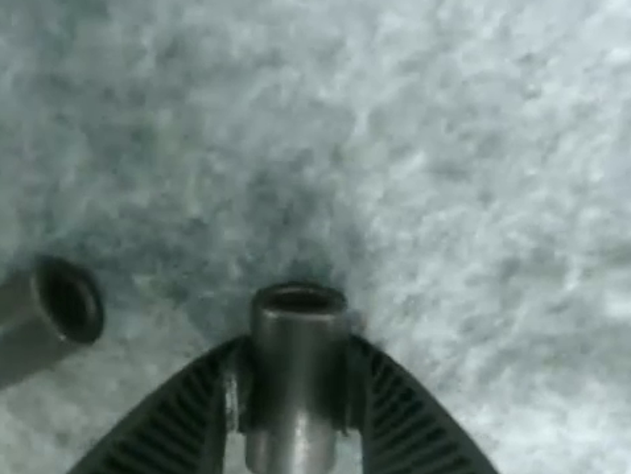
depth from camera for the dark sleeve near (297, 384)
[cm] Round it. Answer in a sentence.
The camera is separated from the dark sleeve near (297, 384) by 11 centimetres.
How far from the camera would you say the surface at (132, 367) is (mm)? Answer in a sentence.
The camera sees the surface at (132, 367) at a depth of 123 millimetres.
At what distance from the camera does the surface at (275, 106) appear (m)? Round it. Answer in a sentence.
Along the camera's viewing axis, the surface at (275, 106) is 0.11 metres out.
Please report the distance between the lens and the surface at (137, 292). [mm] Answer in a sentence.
The distance from the camera to the surface at (137, 292) is 118 millimetres.
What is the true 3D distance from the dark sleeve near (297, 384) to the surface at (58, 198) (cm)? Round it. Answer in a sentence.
The vector from the dark sleeve near (297, 384) to the surface at (58, 198) has a length of 6 centimetres.
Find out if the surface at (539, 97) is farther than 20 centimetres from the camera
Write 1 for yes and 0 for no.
0
